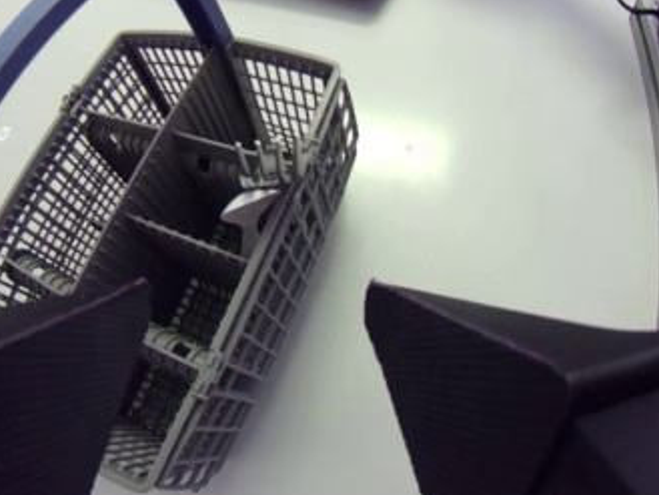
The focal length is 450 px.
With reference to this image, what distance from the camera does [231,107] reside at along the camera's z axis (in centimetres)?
26.4

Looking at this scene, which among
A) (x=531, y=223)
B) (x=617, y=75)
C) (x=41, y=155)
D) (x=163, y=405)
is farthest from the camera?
(x=617, y=75)

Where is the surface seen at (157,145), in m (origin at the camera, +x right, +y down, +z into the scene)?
(-0.085, -0.050, 0.209)

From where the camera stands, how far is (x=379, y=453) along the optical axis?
260mm

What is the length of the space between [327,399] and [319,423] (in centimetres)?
1.6

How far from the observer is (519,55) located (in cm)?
35.6

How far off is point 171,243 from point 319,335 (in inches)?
4.64

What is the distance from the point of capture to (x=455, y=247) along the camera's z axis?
0.30 meters

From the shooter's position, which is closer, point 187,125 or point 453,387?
point 453,387

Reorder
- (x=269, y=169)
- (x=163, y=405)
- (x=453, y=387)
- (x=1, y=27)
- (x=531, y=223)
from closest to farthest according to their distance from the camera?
(x=453, y=387) → (x=269, y=169) → (x=163, y=405) → (x=531, y=223) → (x=1, y=27)

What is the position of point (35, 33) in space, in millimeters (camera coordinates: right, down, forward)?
(-93, -67, 111)

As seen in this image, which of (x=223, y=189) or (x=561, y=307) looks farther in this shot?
(x=561, y=307)

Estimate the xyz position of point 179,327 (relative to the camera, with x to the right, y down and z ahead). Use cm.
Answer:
(-9.7, 5.5, 28.7)

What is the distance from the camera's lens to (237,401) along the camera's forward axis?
0.715ft

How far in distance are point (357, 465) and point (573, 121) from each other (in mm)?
304

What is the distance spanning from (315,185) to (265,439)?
16.1cm

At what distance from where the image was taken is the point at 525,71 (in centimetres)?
35.0

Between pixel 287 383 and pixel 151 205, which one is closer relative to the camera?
pixel 151 205

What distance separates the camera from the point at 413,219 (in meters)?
0.31

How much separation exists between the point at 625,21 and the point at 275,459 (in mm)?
514

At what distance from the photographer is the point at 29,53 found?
0.366ft

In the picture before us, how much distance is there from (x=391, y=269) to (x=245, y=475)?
6.43 inches

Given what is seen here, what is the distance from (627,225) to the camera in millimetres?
296
